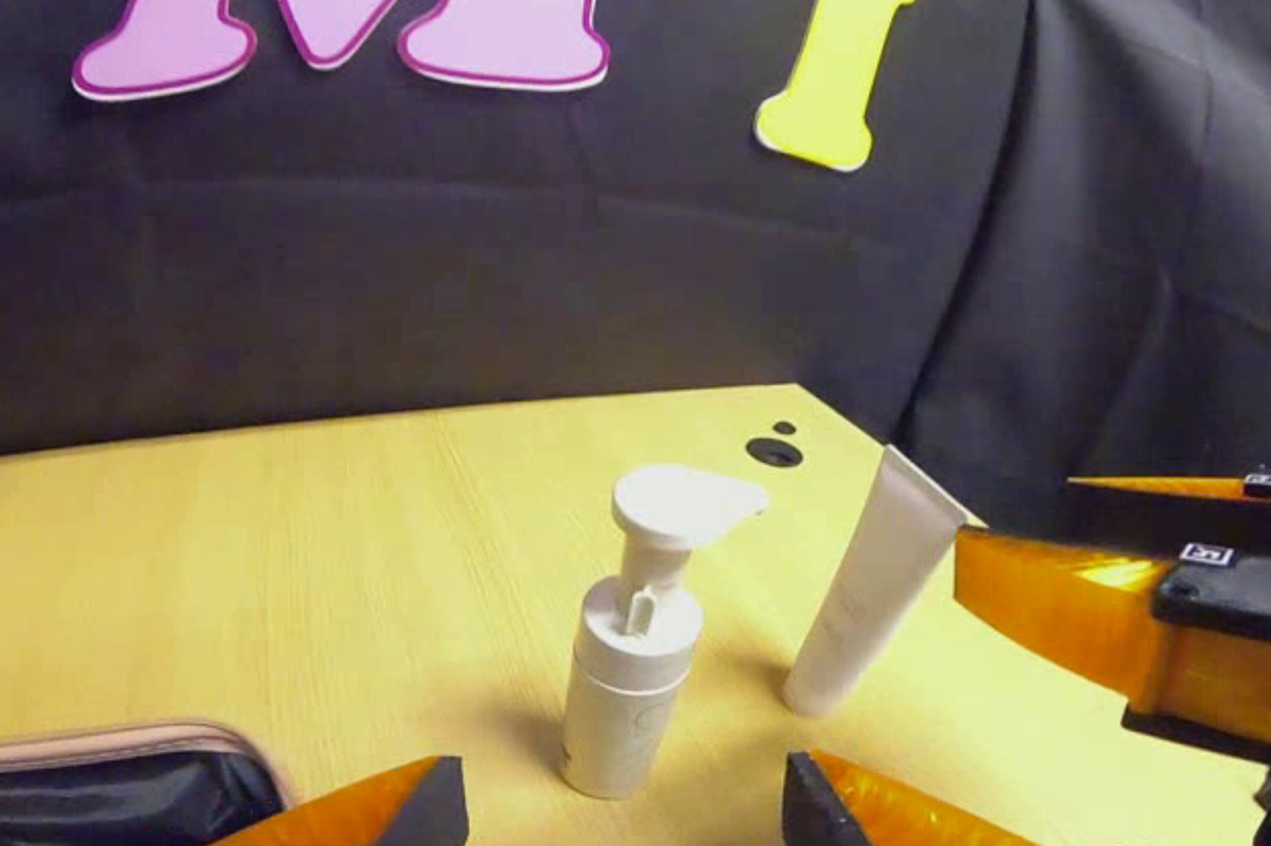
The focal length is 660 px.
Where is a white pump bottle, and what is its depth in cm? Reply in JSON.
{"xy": [680, 504], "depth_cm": 22.2}
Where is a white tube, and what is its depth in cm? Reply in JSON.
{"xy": [906, 524], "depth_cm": 28.1}
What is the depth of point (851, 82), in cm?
46.6
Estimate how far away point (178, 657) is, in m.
0.306
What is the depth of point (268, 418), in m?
0.498
